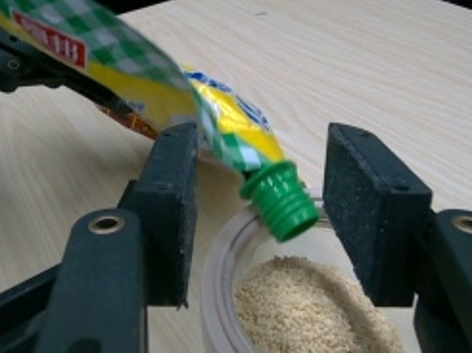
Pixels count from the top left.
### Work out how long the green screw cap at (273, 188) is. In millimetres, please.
25 mm

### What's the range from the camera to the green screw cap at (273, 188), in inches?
5.7 in

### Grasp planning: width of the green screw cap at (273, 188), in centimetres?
1.7 cm

